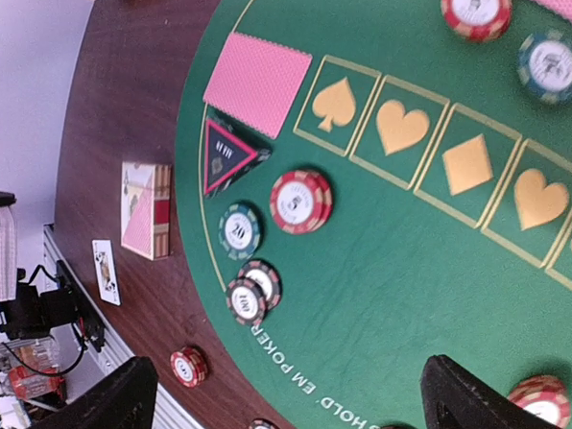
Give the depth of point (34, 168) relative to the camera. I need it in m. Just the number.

0.497

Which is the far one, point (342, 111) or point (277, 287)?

point (277, 287)

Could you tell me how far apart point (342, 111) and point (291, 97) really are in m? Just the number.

0.040

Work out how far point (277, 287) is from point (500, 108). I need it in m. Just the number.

0.186

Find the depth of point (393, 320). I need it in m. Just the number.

0.188

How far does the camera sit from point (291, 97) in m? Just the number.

0.215

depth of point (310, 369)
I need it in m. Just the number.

0.226

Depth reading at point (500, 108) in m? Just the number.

0.144

